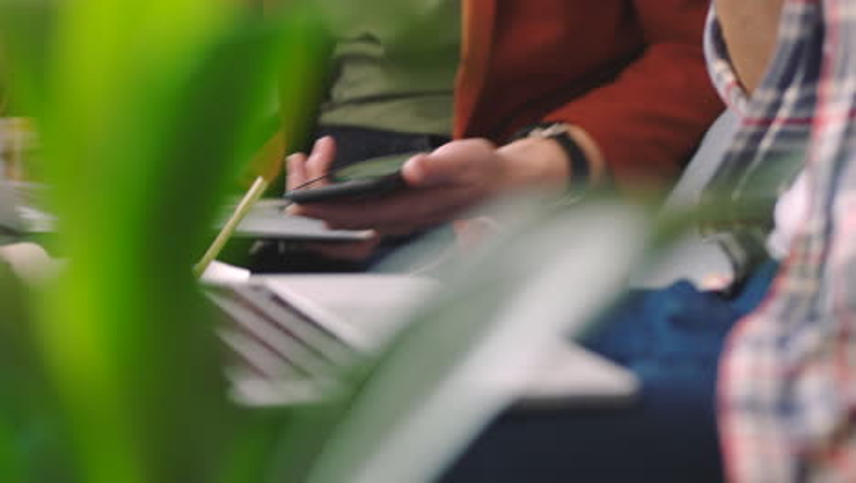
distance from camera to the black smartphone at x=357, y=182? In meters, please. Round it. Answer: 1.46 meters.
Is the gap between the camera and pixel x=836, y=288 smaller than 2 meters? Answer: Yes.
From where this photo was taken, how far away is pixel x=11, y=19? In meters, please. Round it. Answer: 0.78 meters.
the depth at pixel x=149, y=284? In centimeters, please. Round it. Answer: 81 centimeters.
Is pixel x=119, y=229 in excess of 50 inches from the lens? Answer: No.
